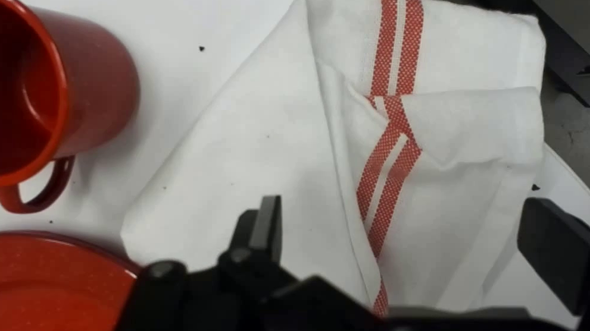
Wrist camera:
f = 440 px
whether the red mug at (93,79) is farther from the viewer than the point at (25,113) No.
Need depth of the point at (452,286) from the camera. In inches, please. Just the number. 10.1
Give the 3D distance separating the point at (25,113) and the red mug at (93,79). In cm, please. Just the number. 8.9
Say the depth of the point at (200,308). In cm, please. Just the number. 11.0
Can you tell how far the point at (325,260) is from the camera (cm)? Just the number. 25.8
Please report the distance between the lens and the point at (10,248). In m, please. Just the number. 0.274
